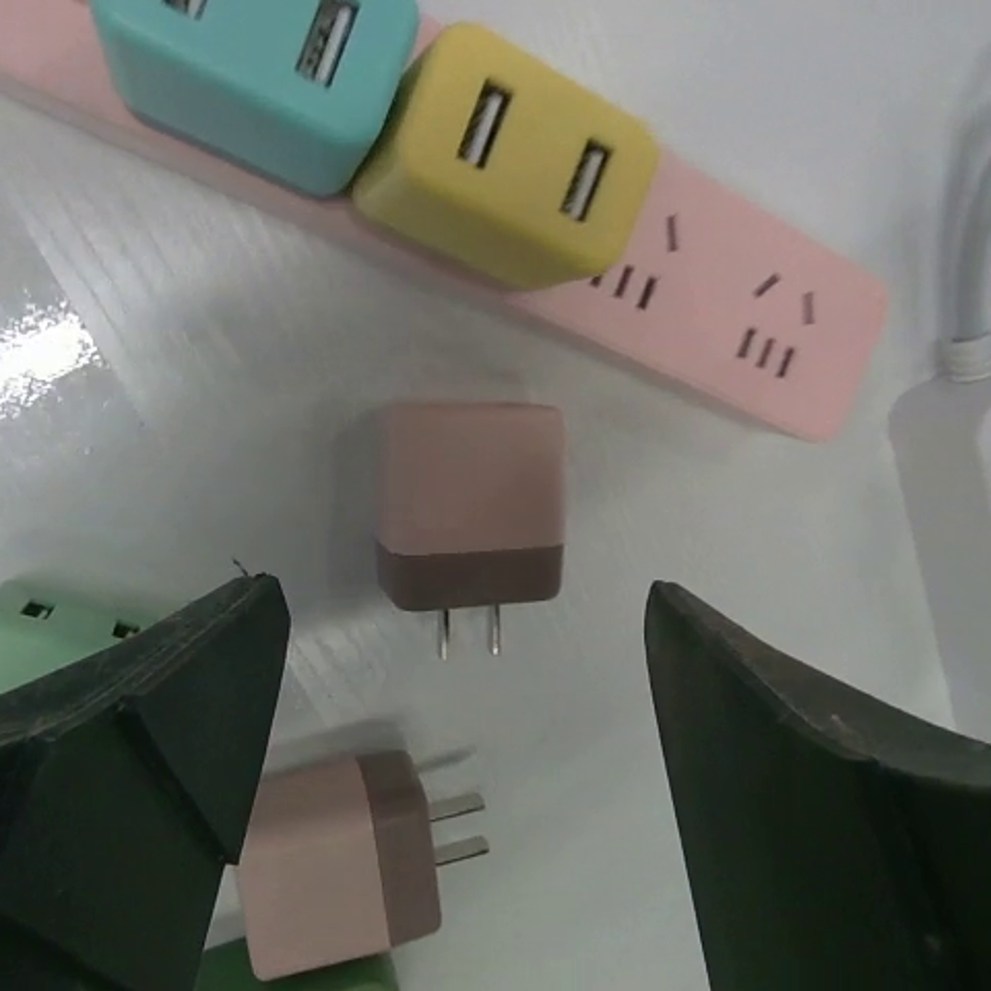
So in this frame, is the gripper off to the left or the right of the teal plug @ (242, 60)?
Right
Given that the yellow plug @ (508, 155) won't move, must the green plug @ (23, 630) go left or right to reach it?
Right
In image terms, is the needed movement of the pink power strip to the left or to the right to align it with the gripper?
Left
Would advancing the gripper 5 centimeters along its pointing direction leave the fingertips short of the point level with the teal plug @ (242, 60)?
No
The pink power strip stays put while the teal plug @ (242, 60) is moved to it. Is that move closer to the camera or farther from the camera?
Farther
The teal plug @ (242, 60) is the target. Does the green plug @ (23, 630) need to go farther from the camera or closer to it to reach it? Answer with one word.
Closer
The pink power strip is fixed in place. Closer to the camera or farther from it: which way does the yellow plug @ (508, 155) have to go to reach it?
Farther
